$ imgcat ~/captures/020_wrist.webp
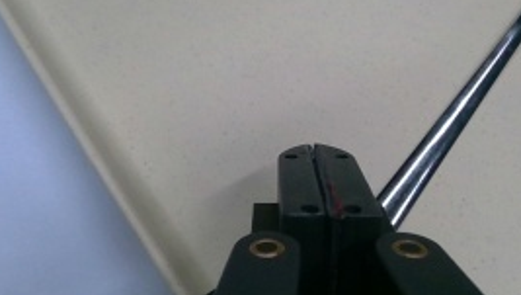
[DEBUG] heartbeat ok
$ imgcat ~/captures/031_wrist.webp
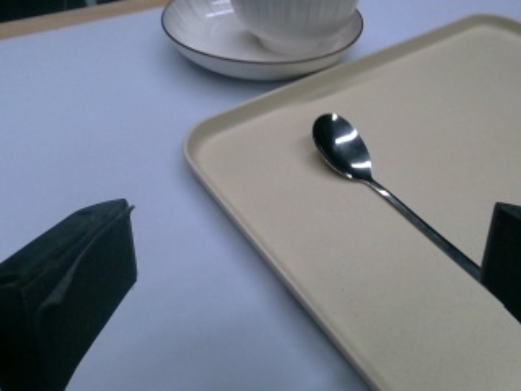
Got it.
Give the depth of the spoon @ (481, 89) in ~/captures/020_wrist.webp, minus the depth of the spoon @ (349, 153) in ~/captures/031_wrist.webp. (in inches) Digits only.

-3.7

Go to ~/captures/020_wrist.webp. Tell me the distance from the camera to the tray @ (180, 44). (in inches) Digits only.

5.6

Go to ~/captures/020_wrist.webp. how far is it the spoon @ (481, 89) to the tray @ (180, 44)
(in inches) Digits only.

3.9

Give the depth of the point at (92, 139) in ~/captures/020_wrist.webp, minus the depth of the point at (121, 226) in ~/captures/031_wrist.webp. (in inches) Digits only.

1.4

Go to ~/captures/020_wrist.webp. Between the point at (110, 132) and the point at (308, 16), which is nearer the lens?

point at (110, 132)

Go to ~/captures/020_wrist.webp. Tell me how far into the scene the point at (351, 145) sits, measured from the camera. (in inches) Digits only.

5.0

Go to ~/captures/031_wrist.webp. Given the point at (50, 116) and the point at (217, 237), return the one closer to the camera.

point at (217, 237)

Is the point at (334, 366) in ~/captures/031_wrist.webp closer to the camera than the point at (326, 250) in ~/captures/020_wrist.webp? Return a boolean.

false

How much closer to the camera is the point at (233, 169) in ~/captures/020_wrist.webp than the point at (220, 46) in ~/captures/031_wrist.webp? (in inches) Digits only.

8.2

